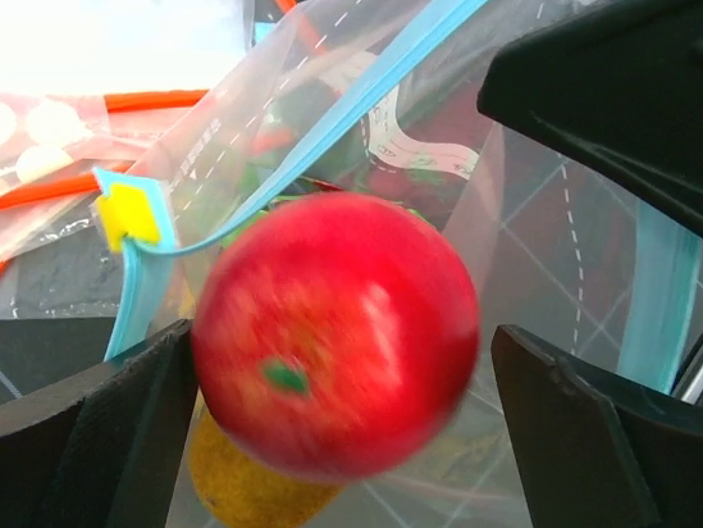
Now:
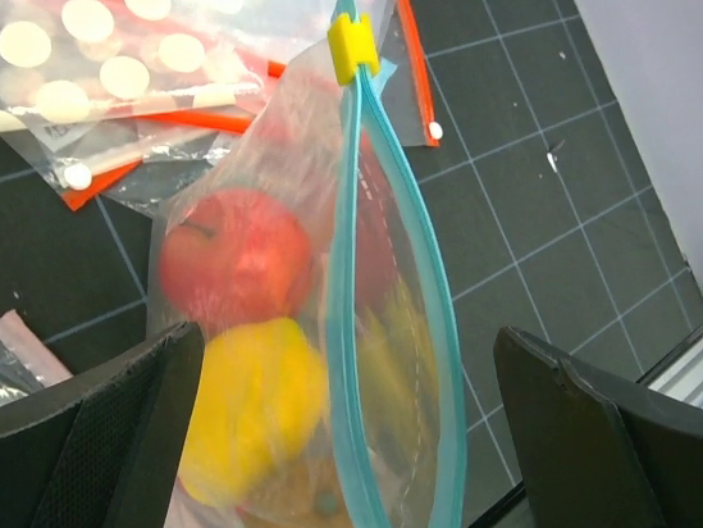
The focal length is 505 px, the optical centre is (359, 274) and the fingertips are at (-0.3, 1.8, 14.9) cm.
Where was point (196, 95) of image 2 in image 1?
[18, 169]
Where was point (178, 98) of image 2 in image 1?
[5, 177]
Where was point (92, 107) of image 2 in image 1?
out of view
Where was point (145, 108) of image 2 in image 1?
out of view
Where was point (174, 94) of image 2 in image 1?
out of view
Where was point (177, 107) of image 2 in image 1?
[9, 187]
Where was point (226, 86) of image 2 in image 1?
[53, 147]
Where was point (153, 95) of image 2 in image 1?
out of view
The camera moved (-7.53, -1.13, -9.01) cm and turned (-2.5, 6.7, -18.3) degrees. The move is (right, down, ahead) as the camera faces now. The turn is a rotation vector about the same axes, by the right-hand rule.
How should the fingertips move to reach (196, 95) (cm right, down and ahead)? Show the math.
Match in image 1: (18, 169)
Lens distortion: small
With the camera's turn undone = (18, 169) rotated by (2.5, -6.7, 18.3) degrees = (-20, 13)
Shift in x = -20 - 196 = -216 px
Pixels from centre = -20 - 359 = -379 px
Depth = (focal length · move right - pixels from centre · move ahead) / shift = (505 · (-7.53) - (-379) · (-9.01)) / (-216) = (-3802.65 - 3414.79) / (-216) = -7217.44 / (-216) = 33.4 cm
Right of the camera = (x - centre x) · depth / focal length = (196 - 359) · 33.4 / 505 = -10.8 cm
Down from the camera = (y - centre y) · depth / focal length = (95 - 274) · 33.4 / 505 = -11.8 cm
From the fingertips = (right, down, depth) - fingertips = (-10.8, -11.8, 33.4) - (-0.3, 1.8, 14.9) = (-10.5, -13.6, 18.5) cm
Would closing now pinch that exact spot? no
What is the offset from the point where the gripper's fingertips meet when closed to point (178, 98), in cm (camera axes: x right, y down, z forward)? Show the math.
Match in image 1: (5, 177)
Lens distortion: small
With the camera's turn undone = (5, 177) rotated by (2.5, -6.7, 18.3) degrees = (-37, 16)
Shift in x = -37 - 178 = -215 px
Pixels from centre = -37 - 359 = -396 px
Depth = (focal length · move right - pixels from centre · move ahead) / shift = (505 · (-7.53) - (-396) · (-9.01)) / (-215) = (-3802.65 - 3567.96) / (-215) = -7370.61 / (-215) = 34.3 cm
Right of the camera ≈ -12.4 cm
Down from the camera ≈ -12.1 cm
From the fingertips = (right, down, depth) - fingertips = (-12.4, -12.1, 34.3) - (-0.3, 1.8, 14.9) = (-12.1, -13.9, 19.4) cm
Would closing now pinch that exact spot? no
